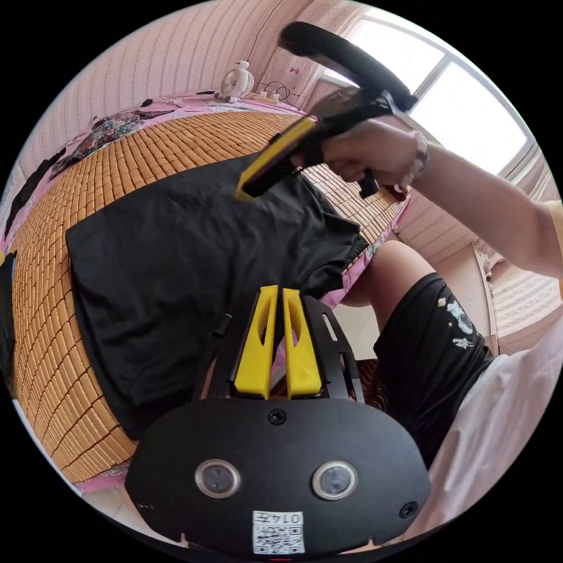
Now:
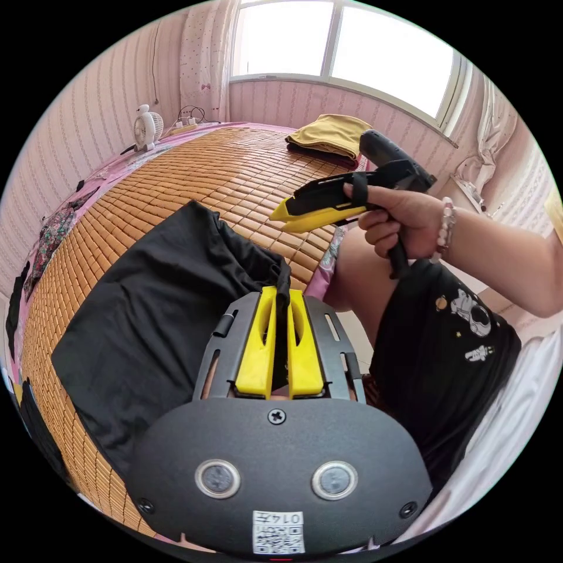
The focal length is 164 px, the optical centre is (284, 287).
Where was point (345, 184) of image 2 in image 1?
moved
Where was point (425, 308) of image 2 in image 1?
[429, 301]
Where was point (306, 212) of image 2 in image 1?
moved
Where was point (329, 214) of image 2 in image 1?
moved
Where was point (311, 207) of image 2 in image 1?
moved
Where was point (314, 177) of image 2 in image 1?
hidden
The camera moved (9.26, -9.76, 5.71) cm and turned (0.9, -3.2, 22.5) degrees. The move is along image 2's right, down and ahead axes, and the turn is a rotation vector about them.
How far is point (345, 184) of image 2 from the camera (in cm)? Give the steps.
In image 1: it moved, so can't triangulate
Estimated depth: about 14.1 cm
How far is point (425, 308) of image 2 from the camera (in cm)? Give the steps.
In image 1: (429, 301)
Lens distortion: too large to triangulate
Estimated depth: about 14.8 cm
